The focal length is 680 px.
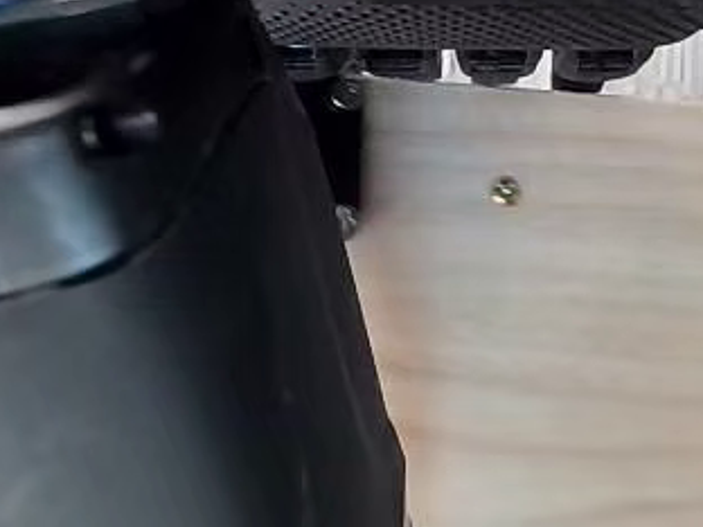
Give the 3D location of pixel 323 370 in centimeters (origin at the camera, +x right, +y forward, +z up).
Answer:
(-0.3, 6.6, -1.0)

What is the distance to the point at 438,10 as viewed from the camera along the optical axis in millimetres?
69

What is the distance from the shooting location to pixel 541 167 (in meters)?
0.199

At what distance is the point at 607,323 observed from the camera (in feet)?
0.668

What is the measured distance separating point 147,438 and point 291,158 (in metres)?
0.027

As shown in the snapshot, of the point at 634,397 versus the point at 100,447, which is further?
the point at 634,397

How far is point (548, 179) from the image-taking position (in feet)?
0.653

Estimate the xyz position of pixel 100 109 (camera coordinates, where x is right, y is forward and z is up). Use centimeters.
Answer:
(-1.7, 4.7, 1.1)

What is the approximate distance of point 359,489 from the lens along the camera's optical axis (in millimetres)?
72

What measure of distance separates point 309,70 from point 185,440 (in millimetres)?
72

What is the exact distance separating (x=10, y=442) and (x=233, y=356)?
1.8cm

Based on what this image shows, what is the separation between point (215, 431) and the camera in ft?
0.179

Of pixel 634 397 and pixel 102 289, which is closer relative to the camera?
pixel 102 289

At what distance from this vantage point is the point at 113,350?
0.051 meters

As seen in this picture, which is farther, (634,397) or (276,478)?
(634,397)

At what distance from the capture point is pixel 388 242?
0.657 ft

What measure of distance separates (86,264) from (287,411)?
0.069ft

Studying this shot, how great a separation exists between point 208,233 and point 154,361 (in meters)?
0.010

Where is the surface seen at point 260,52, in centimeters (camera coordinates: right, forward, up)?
(-0.8, 6.2, 2.0)

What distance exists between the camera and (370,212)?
0.200m

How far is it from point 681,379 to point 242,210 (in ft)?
0.625
